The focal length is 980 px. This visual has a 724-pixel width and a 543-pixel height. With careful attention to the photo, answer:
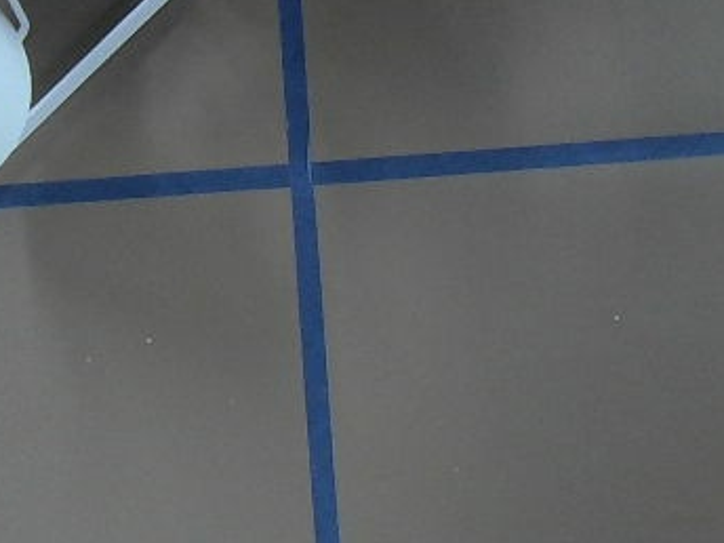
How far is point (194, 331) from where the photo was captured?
0.41 m

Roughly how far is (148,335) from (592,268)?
7.39 inches

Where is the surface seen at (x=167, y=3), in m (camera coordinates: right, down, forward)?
(-0.083, -0.114, 0.418)

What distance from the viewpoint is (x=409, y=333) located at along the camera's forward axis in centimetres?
41.0

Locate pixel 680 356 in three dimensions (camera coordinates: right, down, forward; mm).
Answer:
(132, 36, 415)

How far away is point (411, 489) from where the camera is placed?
40.3 centimetres

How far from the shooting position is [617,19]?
42.8 cm

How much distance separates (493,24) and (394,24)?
1.65 inches

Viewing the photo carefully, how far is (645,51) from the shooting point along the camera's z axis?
0.43 metres

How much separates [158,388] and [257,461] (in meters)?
0.05

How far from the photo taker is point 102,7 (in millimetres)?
416

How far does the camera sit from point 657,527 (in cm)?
40.7

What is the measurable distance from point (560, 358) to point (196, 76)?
0.19m

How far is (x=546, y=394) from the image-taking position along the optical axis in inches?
16.14

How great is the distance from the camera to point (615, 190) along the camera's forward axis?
0.42 meters

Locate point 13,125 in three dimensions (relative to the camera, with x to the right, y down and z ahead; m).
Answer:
(-0.114, -0.048, 0.316)

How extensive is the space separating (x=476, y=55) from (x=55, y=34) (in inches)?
7.03

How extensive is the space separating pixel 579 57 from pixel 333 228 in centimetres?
12.7
